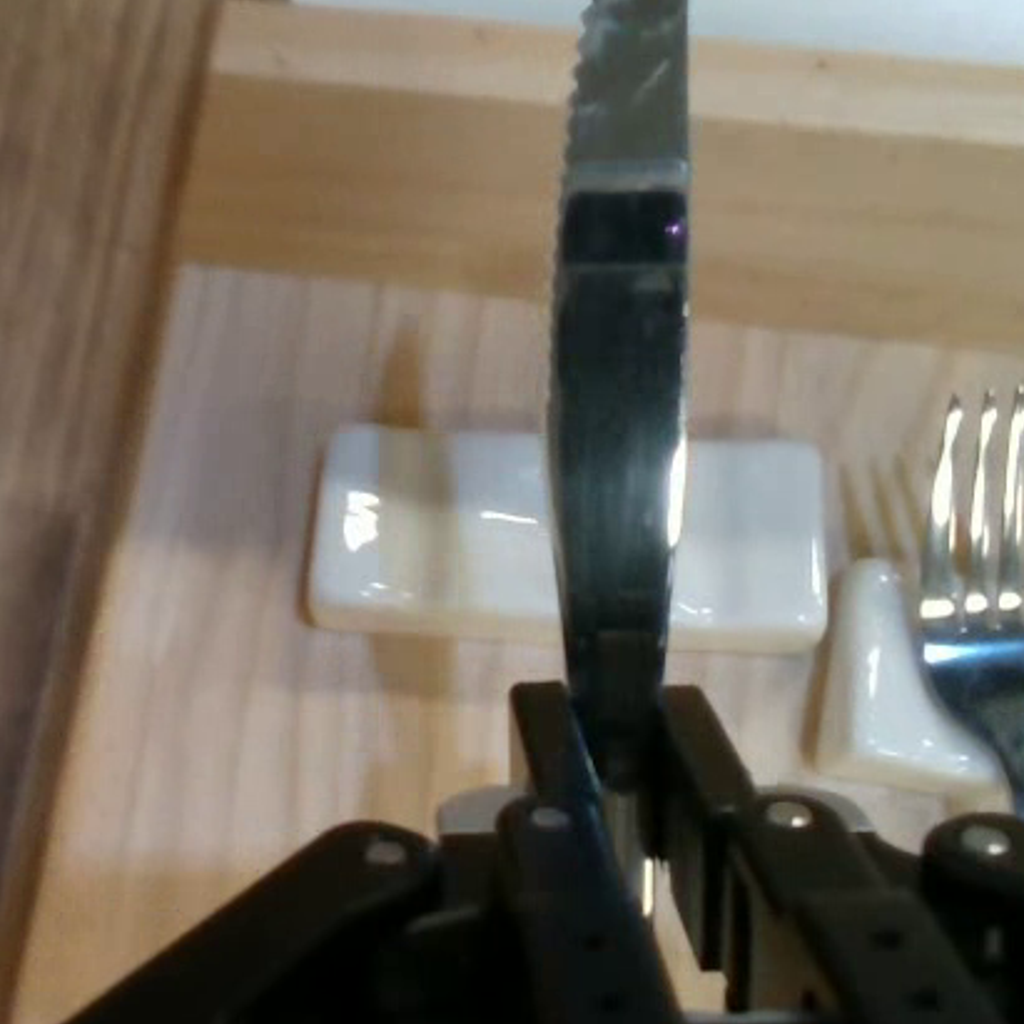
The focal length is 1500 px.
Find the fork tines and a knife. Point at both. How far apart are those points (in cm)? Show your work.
Fork tines: pixel (1000, 536), depth ≈ 29.8 cm
Knife: pixel (619, 387), depth ≈ 14.5 cm
Difference in the image plane ≈ 10.4 cm
Depth difference = 29.8 − 14.5 = 15.3 cm
Total distance = √(difference in the image plane² + depth difference²) = √(10.4² + 15.3²) = 18.5 cm
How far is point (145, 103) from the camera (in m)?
0.248
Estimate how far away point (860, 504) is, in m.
0.327
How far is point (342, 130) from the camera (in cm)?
28.5
